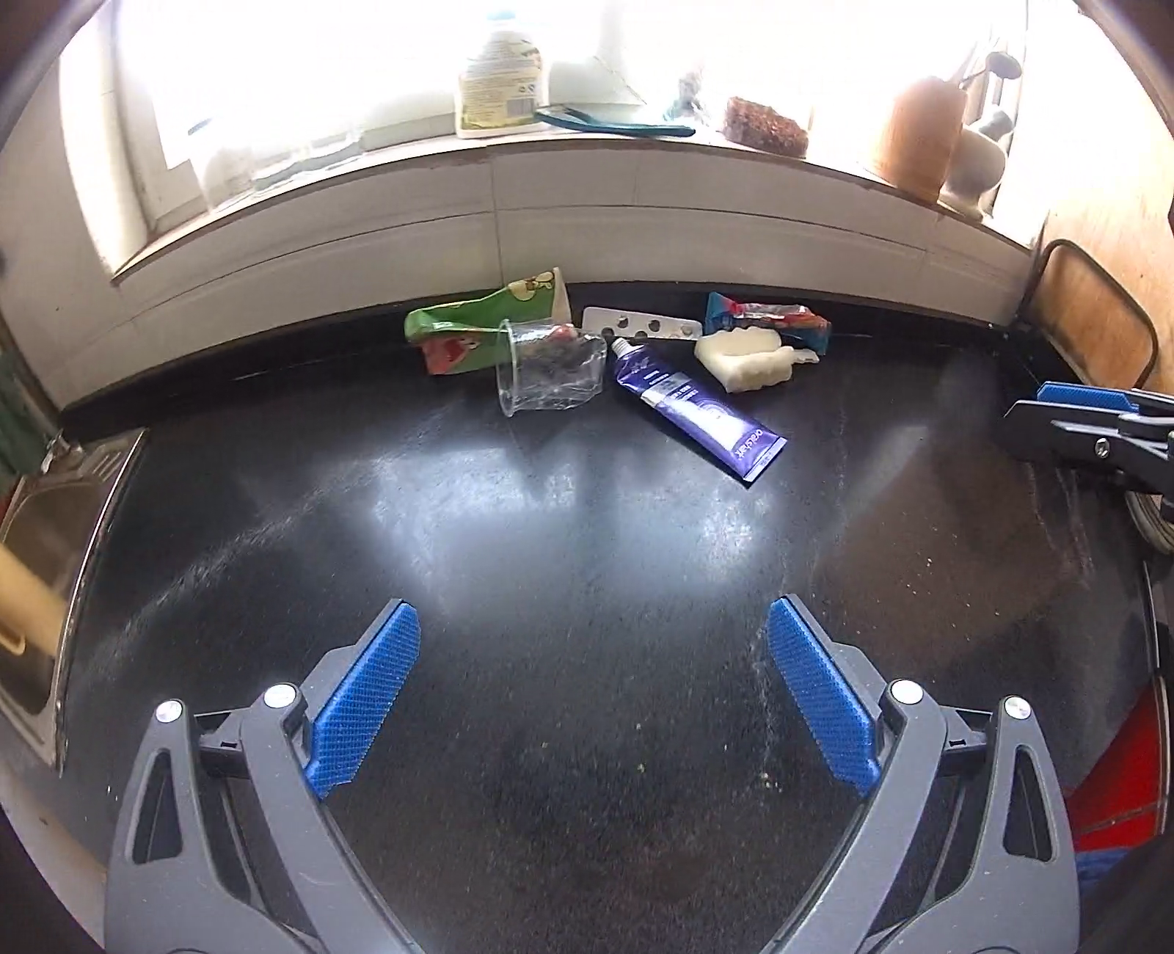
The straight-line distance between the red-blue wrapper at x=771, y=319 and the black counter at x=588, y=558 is 10.3 inches.
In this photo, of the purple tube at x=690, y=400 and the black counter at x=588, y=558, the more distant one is the purple tube.
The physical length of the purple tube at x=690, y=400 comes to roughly 5.6 inches.
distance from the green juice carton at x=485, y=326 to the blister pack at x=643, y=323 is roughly 5.5 inches
